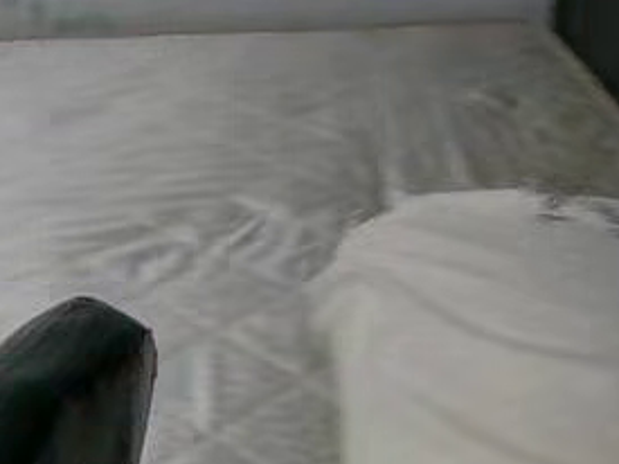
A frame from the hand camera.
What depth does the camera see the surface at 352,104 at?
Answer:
about 49.0 in
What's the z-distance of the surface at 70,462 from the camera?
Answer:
about 3.0 in
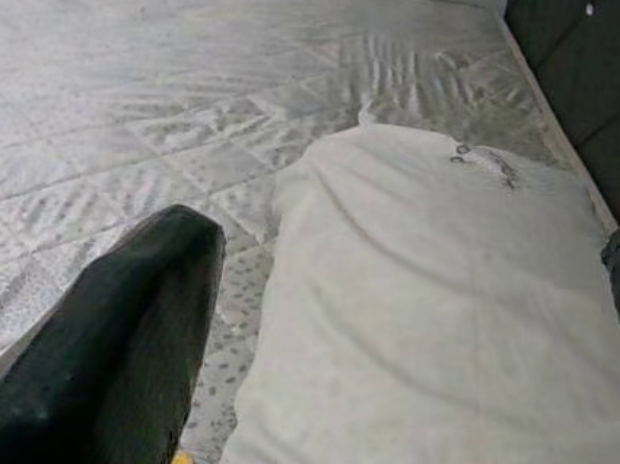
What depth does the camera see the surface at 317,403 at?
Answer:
about 14.2 in
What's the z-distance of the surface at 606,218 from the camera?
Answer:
about 29.8 in
